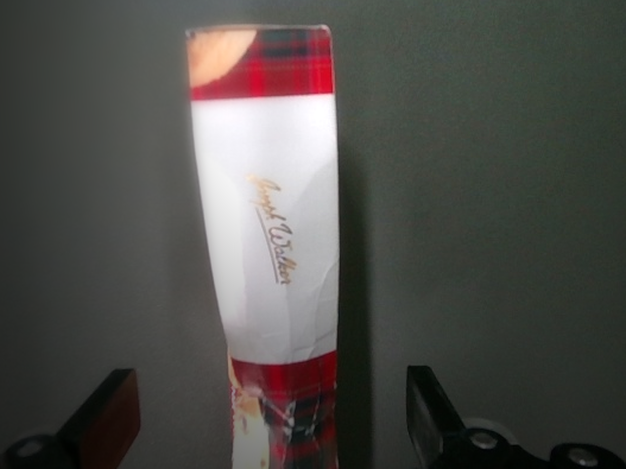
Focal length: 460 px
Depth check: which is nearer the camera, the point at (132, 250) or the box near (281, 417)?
Closer: the box near (281, 417)
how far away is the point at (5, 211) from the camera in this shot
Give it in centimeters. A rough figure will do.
Close to 20 cm.
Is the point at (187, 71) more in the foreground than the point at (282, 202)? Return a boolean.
False
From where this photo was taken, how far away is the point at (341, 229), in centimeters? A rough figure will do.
About 21 cm from the camera.
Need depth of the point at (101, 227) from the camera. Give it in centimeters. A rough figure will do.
I'd estimate 21 cm.
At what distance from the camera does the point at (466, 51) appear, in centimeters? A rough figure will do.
The depth is 21 cm.
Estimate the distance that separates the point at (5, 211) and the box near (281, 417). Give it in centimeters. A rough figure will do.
Roughly 16 cm in a straight line.
